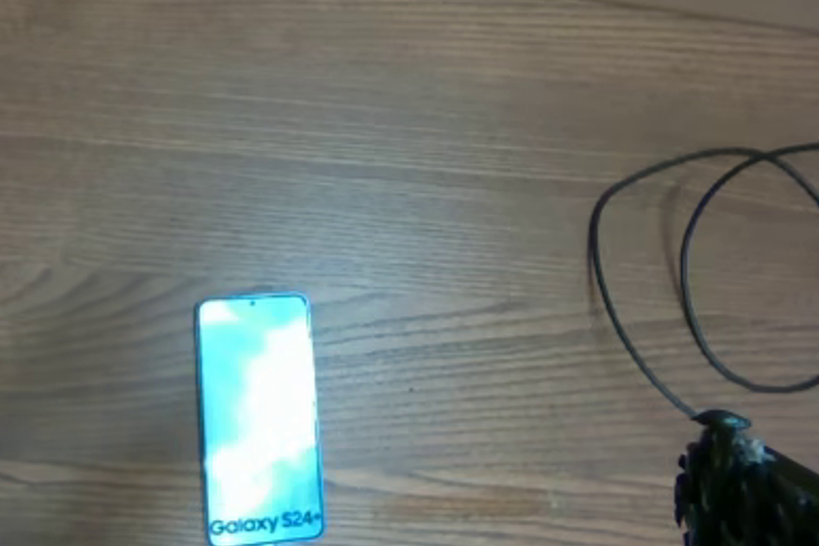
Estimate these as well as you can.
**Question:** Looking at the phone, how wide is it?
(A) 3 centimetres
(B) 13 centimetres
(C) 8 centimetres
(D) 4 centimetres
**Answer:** C

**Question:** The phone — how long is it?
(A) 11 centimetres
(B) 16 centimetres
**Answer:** B

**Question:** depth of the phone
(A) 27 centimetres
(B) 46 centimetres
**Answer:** B

